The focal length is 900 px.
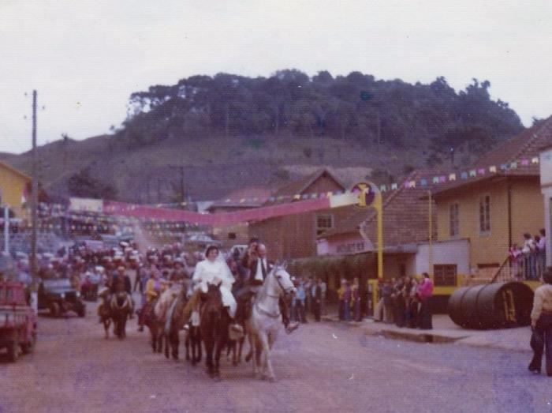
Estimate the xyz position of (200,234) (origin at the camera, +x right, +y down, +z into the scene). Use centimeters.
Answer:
(-167, 63, 1983)

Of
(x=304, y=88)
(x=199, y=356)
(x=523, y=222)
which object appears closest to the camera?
(x=199, y=356)

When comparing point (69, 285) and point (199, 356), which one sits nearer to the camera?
point (199, 356)

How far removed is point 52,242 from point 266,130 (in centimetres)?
577

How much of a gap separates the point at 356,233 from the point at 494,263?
1335 centimetres

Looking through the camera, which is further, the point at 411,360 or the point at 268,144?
the point at 268,144

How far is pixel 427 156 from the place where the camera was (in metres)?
31.9

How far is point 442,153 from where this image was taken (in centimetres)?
3212

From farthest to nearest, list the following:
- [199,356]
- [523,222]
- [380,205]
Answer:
[380,205] > [523,222] > [199,356]

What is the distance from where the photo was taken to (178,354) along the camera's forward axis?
63.0ft

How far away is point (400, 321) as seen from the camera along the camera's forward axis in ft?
92.9

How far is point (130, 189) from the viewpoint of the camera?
18094 millimetres

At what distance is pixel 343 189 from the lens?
34.8m

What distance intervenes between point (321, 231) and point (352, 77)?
22.9 meters

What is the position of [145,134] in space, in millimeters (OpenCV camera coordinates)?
(-2547, -1401, 17500)

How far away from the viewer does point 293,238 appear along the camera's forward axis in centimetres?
3984

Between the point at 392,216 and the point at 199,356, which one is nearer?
the point at 199,356

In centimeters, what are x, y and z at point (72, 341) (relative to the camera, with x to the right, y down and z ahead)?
(-573, 379, 2522)

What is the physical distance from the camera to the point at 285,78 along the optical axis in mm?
21391

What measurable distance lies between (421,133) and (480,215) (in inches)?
219

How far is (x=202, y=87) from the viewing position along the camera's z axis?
61.9 ft

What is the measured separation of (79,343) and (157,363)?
7.56m

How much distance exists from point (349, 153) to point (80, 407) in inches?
747
